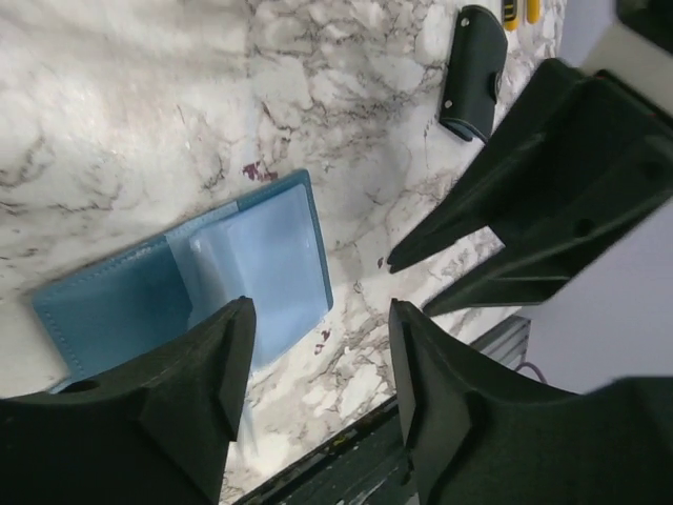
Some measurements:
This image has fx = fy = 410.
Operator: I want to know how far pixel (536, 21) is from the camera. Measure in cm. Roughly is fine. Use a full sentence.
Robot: Relative to the camera, pixel (536, 21) sits at a depth of 54 centimeters.
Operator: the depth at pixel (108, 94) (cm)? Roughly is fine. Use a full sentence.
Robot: Pixel (108, 94) sits 17 centimeters from the camera.
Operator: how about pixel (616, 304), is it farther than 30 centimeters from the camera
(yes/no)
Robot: yes
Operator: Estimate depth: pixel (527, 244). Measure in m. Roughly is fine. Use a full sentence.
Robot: Pixel (527, 244) has a depth from the camera of 0.19 meters.
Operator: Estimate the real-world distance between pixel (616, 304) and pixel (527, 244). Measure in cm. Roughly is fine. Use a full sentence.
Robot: The direct distance between pixel (616, 304) and pixel (527, 244) works out to 59 centimeters.
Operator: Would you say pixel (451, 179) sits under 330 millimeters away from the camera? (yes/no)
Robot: no
